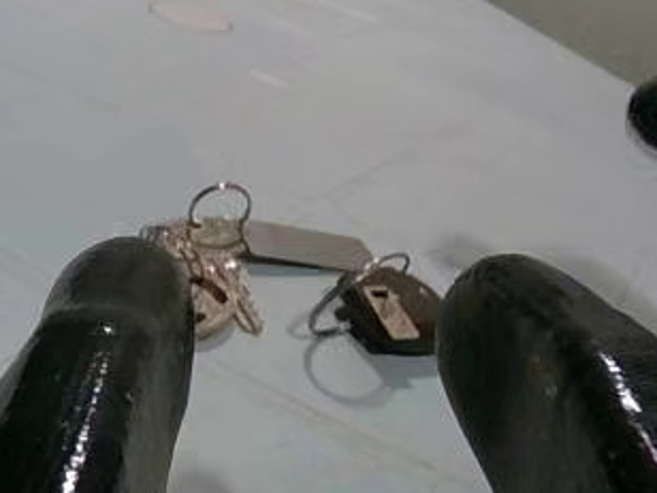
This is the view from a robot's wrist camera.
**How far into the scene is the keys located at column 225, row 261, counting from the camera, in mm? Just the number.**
250

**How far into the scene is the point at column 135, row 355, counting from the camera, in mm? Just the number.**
73

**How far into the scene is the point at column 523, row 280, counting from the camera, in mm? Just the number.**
92

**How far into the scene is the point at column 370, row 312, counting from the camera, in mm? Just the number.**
240

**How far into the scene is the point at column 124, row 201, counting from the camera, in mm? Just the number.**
266

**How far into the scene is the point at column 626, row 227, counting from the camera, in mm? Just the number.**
390

